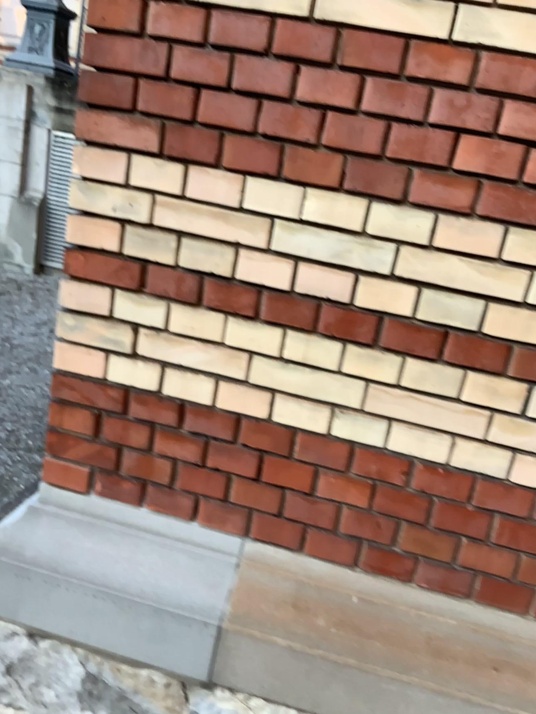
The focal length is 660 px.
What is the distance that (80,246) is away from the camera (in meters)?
1.42

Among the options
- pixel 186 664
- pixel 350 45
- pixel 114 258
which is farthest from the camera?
pixel 186 664

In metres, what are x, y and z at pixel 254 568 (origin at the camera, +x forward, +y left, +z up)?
(1.49, 0.03, -0.47)

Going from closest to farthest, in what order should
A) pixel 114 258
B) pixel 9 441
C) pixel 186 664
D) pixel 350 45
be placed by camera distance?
pixel 350 45 → pixel 114 258 → pixel 186 664 → pixel 9 441

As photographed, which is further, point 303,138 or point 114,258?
point 114,258

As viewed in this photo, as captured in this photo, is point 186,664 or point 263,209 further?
point 186,664

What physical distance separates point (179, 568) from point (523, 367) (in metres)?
0.85

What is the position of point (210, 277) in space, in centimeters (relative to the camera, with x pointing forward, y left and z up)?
(136, 12, 16)

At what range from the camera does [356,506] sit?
1.42m

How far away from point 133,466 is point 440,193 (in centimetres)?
89

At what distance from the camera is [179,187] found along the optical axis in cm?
133

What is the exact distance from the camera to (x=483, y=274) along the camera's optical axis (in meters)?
1.24

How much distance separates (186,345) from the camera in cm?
141

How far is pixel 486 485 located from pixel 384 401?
268 mm

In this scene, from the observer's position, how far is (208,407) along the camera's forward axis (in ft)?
4.70

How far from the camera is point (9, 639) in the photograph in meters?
1.61

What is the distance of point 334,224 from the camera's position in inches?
50.2

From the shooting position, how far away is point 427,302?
1277mm

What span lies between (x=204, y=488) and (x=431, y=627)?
0.57 m

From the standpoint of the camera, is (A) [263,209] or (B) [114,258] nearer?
(A) [263,209]

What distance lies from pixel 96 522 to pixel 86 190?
0.75 metres

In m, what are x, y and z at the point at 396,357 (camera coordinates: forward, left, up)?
(1.32, -0.26, 0.00)

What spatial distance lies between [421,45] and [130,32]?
0.55m
